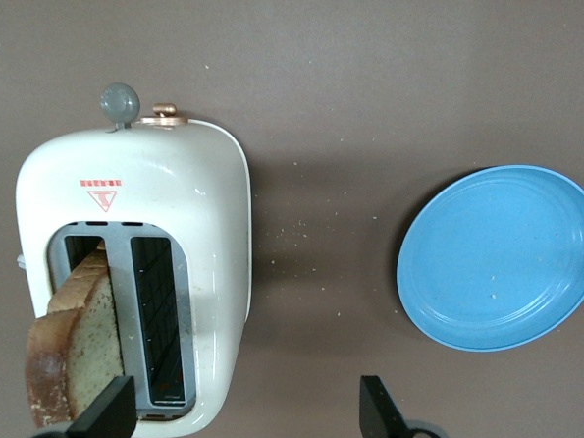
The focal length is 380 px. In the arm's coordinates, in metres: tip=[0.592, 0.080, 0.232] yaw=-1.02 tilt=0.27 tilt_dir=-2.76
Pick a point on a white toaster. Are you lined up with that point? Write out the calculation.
White toaster: at (167, 231)
Going straight down, the gripper lands at: (273, 219)
Gap right in the picture ~ -0.056 m
Gap up in the picture ~ 0.043 m (measured in the arm's xy plane; from this camera angle, the point appears below the landing spot)
Picture right, in the arm's axes = (cos(yaw), sin(yaw)) = (cos(-1.02), sin(-1.02)) = (0.523, -0.852)
Picture up, in the arm's axes = (-sin(yaw), cos(yaw)) = (0.852, 0.523)
Move = gap right * picture right + gap up * picture up = -0.056 * (0.523, -0.852) + 0.043 * (0.852, 0.523) = (0.007, 0.070) m
Target = tip + move = (0.592, 0.080) + (0.007, 0.070) = (0.599, 0.150) m
Length of the move = sqrt(0.007**2 + 0.070**2) = 0.070 m
Lined up (within 0.02 m)? 0.070 >= 0.02, so no
